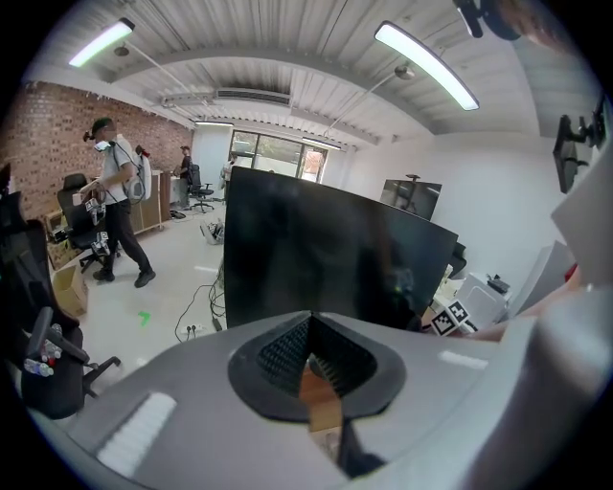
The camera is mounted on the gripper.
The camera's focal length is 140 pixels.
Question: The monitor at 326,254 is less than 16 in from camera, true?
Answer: yes

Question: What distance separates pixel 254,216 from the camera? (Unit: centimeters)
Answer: I'd estimate 20.1 cm.

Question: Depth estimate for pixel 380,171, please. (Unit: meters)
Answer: Depth: 3.131 m.

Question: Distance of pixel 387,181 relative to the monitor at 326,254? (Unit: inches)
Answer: Roughly 111.8 in in a straight line.

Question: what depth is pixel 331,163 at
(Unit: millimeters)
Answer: Pixel 331,163 sits about 4697 mm away.

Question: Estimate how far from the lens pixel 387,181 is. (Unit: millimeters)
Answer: Around 2392 mm.

